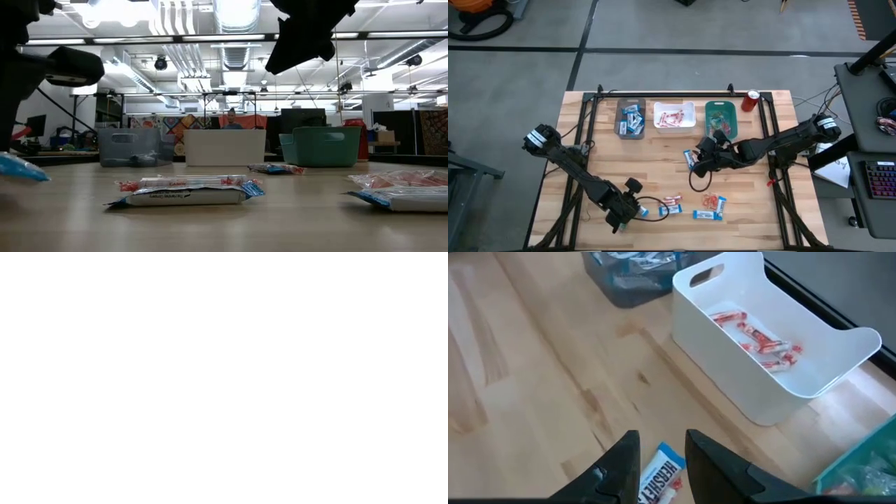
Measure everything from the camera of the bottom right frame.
Euclidean distance to the white bin located at x=776, y=343 from fingertips ... 11.1 inches
